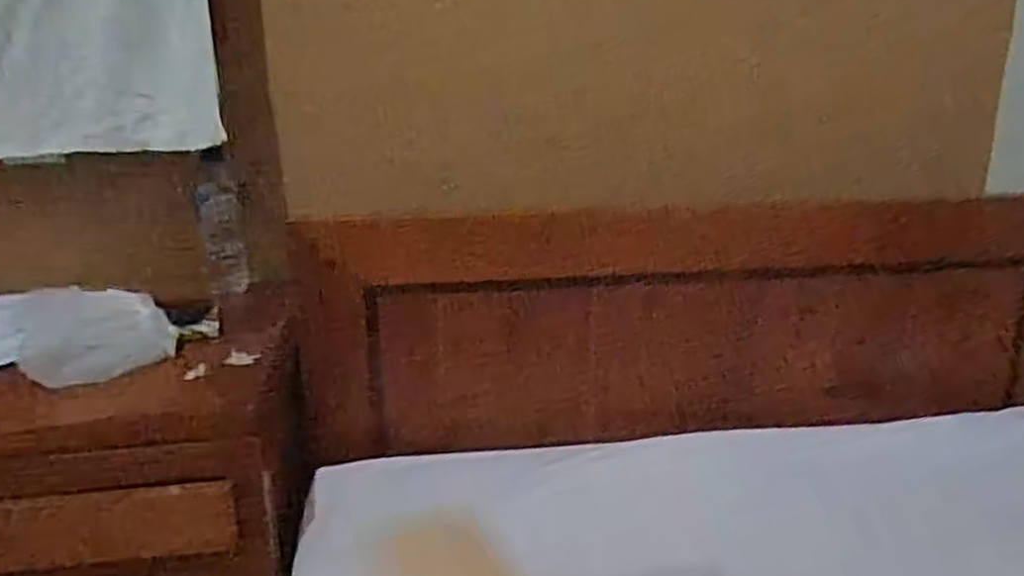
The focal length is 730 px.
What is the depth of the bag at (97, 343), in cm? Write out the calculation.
Edges: (20, 337), (178, 337)
Physical size ≈ 19.3 cm
Apparent size = 178 - 20 = 158 px
Depth = focal length * physical size / apparent size = 730 * 19.3 / 158 = 89.2 cm
